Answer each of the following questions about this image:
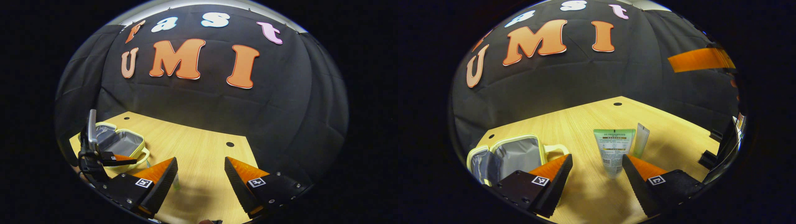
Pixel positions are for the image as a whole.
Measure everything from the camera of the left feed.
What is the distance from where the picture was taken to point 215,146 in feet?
1.77

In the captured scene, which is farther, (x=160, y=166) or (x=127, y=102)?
(x=127, y=102)

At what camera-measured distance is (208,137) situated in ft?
2.02

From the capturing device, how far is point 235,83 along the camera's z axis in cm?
51.1

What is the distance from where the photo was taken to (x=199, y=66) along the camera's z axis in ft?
1.66

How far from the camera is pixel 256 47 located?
0.38 m

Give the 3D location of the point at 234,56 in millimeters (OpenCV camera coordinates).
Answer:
(187, -370, 441)

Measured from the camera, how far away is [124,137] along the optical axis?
42.2cm

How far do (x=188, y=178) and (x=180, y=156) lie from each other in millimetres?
134

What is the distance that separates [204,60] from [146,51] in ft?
1.50

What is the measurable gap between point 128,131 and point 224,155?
0.53m

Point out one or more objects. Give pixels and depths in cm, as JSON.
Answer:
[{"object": "suitcase", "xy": [122, 145], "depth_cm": 38.1}, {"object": "tube", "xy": [176, 184], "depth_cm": 23.8}]

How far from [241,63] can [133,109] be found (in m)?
0.92

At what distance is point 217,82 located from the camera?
1.743 feet

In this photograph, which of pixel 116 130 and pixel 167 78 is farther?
pixel 167 78

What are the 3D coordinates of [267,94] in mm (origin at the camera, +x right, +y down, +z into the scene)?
(408, -138, 493)

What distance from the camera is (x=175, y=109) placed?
2.170 feet

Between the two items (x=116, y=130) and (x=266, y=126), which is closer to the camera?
(x=116, y=130)
